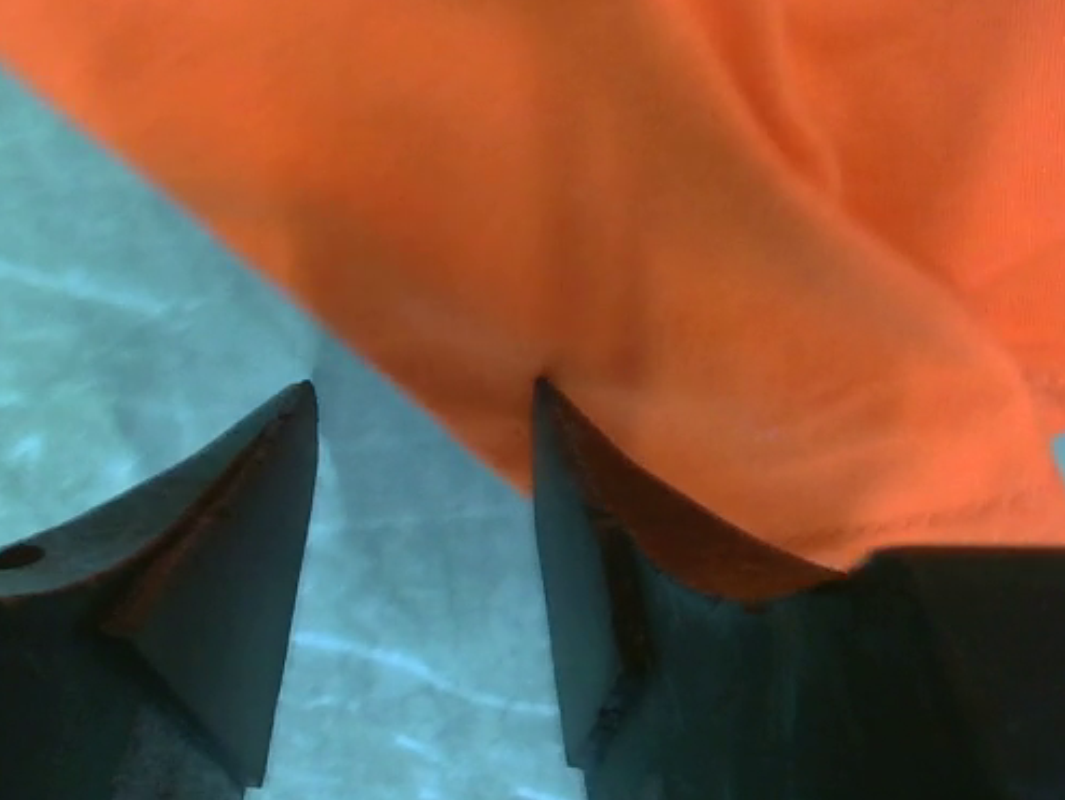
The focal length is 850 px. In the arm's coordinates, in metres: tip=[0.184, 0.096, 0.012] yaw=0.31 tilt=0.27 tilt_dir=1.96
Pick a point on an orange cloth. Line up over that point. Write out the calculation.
Orange cloth: pixel (699, 104)
Going straight down, the gripper lands at: (421, 383)
Error right in the image ≈ 0.040 m
Error up in the image ≈ 0.054 m
Image right, in the arm's axes = (cos(yaw), sin(yaw)) = (cos(0.31), sin(0.31)) = (0.952, 0.305)
Image up, in the arm's axes = (-sin(yaw), cos(yaw)) = (-0.305, 0.952)
Move = error right × image right + error up × image up = 0.040 × (0.952, 0.305) + 0.054 × (-0.305, 0.952) = (0.022, 0.064) m
Target = tip + move = (0.184, 0.096) + (0.022, 0.064) = (0.206, 0.160) m
Length of the move = √(0.022² + 0.064²) = 0.068 m
Lined up already (within 0.02 m)? 0.068 ≥ 0.02, so no
